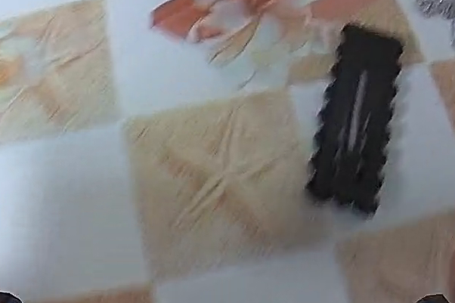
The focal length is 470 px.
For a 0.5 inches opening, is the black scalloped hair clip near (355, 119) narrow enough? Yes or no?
no

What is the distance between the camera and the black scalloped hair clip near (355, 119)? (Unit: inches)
6.8 inches

